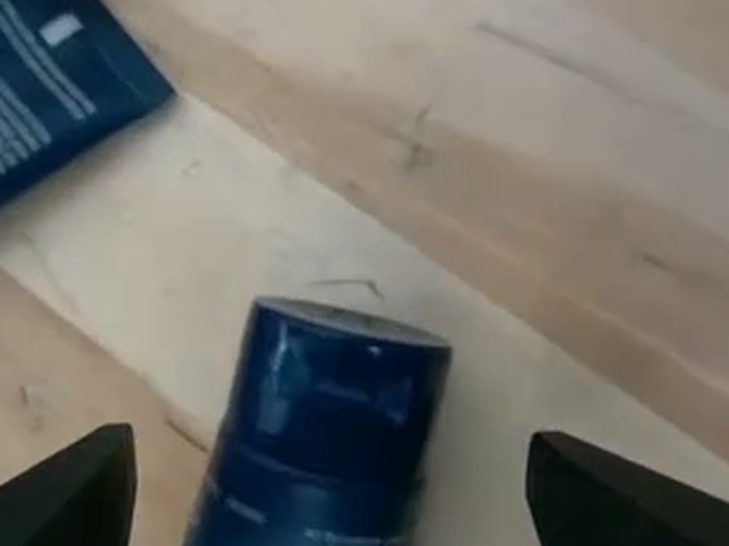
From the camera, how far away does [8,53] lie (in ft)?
0.417

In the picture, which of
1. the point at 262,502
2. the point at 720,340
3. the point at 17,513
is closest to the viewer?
the point at 17,513

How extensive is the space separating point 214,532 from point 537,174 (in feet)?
0.246

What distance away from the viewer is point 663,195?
5.05 inches

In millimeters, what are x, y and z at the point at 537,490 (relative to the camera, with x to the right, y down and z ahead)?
(23, 30, 107)

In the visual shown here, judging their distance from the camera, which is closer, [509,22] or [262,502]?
[262,502]

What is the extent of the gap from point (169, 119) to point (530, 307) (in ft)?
0.222

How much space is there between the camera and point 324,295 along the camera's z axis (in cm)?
12.7

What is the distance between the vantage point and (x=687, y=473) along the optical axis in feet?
0.402

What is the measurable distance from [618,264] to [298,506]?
0.064 metres

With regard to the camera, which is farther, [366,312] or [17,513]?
[366,312]

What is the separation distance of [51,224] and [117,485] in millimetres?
56

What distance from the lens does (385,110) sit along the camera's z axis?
0.131 metres

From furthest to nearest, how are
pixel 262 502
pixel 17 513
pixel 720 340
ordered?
pixel 720 340
pixel 262 502
pixel 17 513

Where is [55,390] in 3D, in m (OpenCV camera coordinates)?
(-0.053, 0.020, 0.125)

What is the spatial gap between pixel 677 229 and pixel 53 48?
0.349 ft

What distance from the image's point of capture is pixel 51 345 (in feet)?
0.414

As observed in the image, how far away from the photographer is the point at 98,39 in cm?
13.0

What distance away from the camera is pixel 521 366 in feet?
0.410

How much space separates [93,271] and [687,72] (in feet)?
0.333

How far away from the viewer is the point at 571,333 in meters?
0.126

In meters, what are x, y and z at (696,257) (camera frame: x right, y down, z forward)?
(0.051, -0.002, 0.127)

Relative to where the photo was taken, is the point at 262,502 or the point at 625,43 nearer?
the point at 262,502
